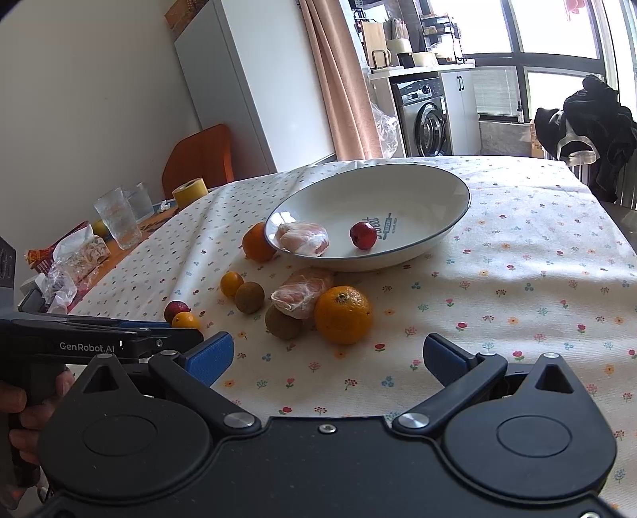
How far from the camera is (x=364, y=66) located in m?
1.216

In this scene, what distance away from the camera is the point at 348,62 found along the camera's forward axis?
110.2 cm

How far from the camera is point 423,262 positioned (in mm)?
243

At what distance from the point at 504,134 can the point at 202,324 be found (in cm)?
283.2

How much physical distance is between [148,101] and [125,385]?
1.535 m

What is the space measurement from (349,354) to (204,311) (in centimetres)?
15.6

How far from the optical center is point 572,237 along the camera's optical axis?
207 millimetres

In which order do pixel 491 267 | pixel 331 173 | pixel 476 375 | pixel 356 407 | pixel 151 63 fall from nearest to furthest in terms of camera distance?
pixel 476 375 < pixel 356 407 < pixel 491 267 < pixel 331 173 < pixel 151 63

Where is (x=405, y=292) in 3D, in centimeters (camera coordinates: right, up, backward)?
(5.9, -2.3, -22.1)

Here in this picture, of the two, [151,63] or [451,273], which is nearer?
[451,273]

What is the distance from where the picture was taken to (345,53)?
1.077 meters

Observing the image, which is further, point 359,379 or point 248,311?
point 248,311

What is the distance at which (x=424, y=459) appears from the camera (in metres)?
0.044

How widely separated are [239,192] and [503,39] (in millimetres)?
2682

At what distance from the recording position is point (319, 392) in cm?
16.8

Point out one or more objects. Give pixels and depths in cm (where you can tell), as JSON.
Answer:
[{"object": "peeled segment", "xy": [304, 238], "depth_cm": 23.5}, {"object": "bowl", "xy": [438, 238], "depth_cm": 21.2}, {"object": "glasses", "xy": [118, 222]}, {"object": "small red fruit", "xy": [363, 235], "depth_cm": 26.5}]

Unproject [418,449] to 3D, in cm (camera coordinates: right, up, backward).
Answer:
(1.7, -3.6, -4.7)

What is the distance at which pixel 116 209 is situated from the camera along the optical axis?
0.489 metres
